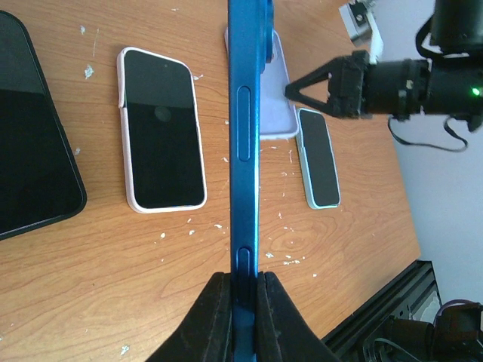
(1) In this wrist-camera shot, is the black phone seen at column 161, row 137 to the right or the left of the blue phone seen at column 250, row 16?
Solution: Left.
(2) If the phone case seen at column 121, row 79 stays put, which way does the blue phone seen at column 250, row 16 go to reach it, right or left?
Solution: Left.
(3) Is the phone case seen at column 121, row 79 supposed to come closer to the camera or go farther from the camera to get to the blue phone seen at column 250, row 16?
Solution: Closer.
(4) The phone case seen at column 121, row 79 won't move. To reach it, does the black phone seen at column 161, row 137 go up or down in the image?
Solution: Up.
(5) What depth direction, closer to the camera or farther from it, takes the blue phone seen at column 250, row 16 to the black phone seen at column 161, row 137?
Solution: Farther.
